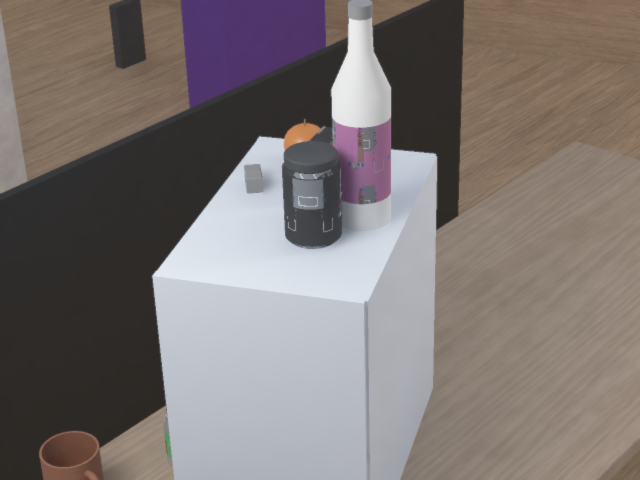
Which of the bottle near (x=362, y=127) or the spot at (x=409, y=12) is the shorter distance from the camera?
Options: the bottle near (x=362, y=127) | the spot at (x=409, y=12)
the bottle near (x=362, y=127)
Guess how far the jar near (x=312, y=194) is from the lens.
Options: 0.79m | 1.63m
1.63m
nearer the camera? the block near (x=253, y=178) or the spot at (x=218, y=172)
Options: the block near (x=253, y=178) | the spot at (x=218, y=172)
the block near (x=253, y=178)
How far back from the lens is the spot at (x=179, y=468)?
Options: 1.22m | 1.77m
1.77m
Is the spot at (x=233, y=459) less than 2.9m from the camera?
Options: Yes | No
Yes
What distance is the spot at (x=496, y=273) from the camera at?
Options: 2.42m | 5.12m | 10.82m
2.42m
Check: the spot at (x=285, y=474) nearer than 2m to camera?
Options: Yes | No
Yes
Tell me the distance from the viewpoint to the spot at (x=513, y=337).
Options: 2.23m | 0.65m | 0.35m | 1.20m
2.23m
